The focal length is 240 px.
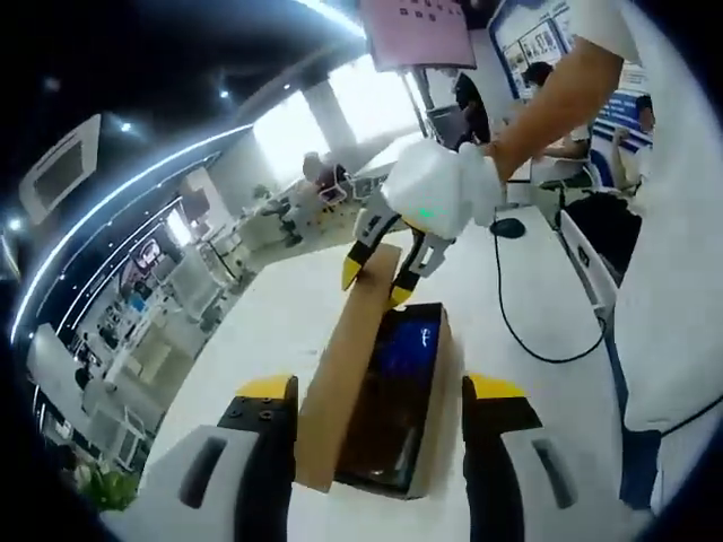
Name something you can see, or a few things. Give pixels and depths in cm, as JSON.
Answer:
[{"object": "raised lid", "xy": [351, 355], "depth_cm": 20.2}, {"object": "shoe box", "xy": [430, 390], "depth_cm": 26.5}]

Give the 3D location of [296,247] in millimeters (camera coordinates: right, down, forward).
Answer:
(-1242, -461, 3647)

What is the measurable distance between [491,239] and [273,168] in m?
5.959

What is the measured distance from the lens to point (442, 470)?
0.239m

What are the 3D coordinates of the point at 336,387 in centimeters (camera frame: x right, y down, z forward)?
(-3.0, 8.7, 17.1)

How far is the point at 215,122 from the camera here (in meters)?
3.454

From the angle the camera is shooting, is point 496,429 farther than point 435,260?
No

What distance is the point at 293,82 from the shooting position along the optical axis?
142.87 inches

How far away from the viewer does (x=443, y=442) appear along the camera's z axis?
274 mm

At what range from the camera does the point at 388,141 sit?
4452 millimetres

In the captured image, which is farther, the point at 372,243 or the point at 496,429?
the point at 372,243

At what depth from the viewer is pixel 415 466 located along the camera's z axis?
0.641 ft

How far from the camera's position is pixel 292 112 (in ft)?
14.230

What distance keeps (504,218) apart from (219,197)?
702.0 cm

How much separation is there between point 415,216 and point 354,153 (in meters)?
5.310

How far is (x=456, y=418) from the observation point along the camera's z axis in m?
0.296

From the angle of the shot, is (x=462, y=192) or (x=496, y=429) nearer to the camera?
(x=496, y=429)

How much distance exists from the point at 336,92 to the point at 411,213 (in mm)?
5512
